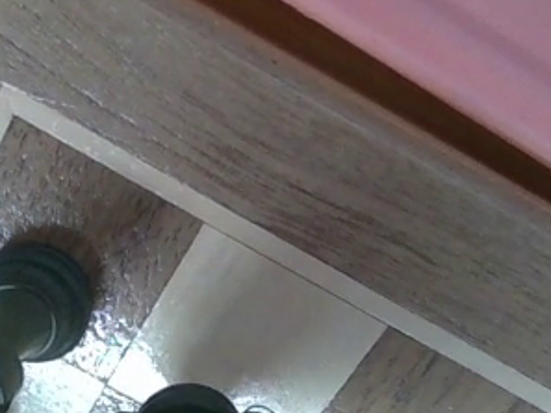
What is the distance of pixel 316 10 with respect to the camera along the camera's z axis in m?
0.100

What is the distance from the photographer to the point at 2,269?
0.097 meters

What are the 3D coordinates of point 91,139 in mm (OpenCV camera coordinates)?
(-25, -9, 96)

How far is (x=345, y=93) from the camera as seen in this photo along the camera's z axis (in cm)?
9.9

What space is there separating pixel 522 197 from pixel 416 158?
0.62 inches

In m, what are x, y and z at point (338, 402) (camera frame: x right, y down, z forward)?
(0.009, 0.029, 0.108)

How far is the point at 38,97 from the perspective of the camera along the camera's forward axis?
94 millimetres

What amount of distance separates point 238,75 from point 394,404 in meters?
0.052

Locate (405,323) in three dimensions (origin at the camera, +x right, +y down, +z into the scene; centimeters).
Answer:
(1.8, 1.6, 10.4)

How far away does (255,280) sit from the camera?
4.02 inches

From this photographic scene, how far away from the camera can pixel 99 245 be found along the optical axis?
0.331ft

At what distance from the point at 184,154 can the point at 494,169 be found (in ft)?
0.147

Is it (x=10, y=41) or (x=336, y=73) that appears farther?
(x=336, y=73)

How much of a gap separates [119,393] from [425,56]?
6.6 centimetres

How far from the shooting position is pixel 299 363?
10.6 centimetres

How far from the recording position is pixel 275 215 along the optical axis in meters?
0.099

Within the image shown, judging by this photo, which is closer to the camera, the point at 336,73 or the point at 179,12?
the point at 179,12

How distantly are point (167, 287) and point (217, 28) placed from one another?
3.7cm

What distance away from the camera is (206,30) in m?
0.092
